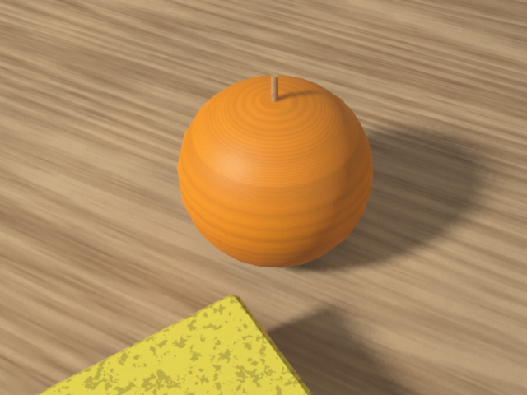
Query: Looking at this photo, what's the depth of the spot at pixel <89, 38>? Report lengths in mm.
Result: 382 millimeters
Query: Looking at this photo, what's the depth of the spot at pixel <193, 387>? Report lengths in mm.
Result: 196 millimeters
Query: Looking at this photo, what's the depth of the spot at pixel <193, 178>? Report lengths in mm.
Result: 234 millimeters
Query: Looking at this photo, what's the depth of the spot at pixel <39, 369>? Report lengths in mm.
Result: 237 millimeters
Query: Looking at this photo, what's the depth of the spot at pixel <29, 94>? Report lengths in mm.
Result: 347 millimeters
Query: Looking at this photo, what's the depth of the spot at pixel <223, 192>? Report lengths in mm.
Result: 226 millimeters
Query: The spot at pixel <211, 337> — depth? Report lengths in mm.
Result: 208 millimeters
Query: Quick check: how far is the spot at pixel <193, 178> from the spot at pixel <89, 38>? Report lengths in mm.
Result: 185 millimeters
